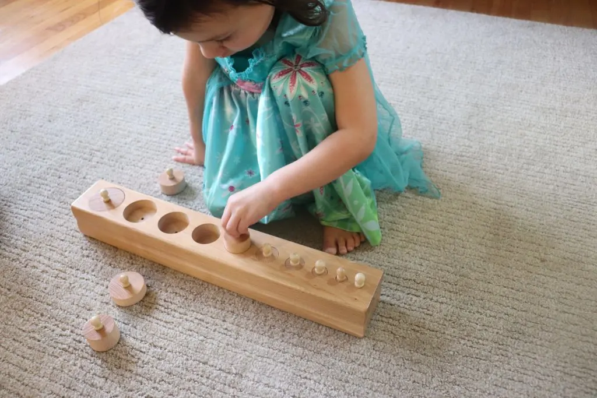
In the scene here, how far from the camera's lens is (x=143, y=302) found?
774 mm

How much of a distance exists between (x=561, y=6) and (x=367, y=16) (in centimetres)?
65

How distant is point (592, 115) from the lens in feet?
3.69

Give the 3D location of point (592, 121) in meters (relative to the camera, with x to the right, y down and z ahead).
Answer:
(0.68, -0.18, 1.11)

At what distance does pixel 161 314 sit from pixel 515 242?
2.04ft

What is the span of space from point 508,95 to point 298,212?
2.15ft

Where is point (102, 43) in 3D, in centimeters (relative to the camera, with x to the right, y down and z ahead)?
(-59, -47, 144)

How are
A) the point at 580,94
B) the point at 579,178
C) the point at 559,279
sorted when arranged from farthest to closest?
the point at 580,94 → the point at 579,178 → the point at 559,279

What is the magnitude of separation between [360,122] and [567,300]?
44 centimetres

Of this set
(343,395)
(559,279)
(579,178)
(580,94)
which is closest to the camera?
(343,395)

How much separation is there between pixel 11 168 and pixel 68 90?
319 millimetres

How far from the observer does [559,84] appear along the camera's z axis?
4.02 feet

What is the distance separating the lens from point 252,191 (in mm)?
715

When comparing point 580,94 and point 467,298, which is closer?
point 467,298

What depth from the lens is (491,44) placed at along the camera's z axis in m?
1.39

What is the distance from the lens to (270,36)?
751 mm

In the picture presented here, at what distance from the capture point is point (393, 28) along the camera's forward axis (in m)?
1.49

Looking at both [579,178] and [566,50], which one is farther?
[566,50]

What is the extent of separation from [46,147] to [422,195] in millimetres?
827

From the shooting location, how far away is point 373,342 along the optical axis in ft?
2.34

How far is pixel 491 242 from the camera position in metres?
0.85

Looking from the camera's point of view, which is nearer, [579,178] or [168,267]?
[168,267]

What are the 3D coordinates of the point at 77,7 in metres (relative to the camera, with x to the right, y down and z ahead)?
(-0.77, -0.66, 1.66)
